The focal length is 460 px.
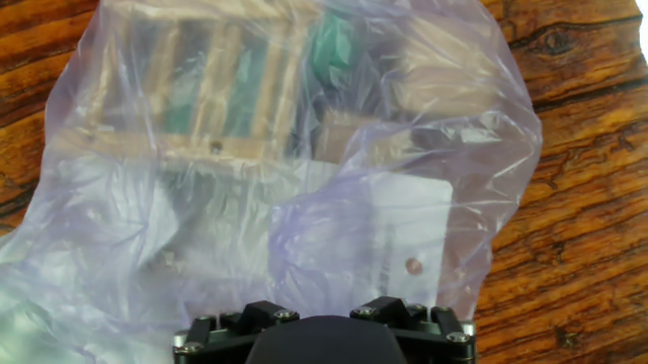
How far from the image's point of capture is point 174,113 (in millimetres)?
287

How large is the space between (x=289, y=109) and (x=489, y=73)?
119 mm

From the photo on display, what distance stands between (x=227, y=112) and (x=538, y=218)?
0.269 metres

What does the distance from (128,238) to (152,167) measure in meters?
0.048

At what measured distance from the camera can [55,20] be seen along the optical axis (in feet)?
1.126

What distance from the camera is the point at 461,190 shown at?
0.266m

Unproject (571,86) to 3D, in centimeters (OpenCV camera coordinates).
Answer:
(19.7, -8.3, 37.2)

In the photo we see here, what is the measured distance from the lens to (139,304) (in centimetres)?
30.0

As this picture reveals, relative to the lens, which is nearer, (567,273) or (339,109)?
(339,109)

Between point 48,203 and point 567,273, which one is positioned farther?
point 567,273

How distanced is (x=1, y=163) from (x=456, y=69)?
340 millimetres

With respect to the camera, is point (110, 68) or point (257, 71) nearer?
point (257, 71)

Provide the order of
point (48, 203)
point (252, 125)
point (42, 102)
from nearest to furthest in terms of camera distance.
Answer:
1. point (252, 125)
2. point (48, 203)
3. point (42, 102)

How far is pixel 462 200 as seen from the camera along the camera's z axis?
0.875 feet

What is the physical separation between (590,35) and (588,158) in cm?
9.8

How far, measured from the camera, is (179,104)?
0.288m

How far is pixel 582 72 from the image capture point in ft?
1.217

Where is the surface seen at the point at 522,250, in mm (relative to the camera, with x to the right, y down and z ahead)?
(164, 52, 387)

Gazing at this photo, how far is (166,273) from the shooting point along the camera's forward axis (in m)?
0.298

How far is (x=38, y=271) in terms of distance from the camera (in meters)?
0.299

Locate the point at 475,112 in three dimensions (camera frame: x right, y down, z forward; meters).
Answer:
(0.086, -0.044, 0.267)

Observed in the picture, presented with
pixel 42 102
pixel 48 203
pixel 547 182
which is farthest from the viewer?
pixel 547 182

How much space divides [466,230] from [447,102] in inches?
3.01
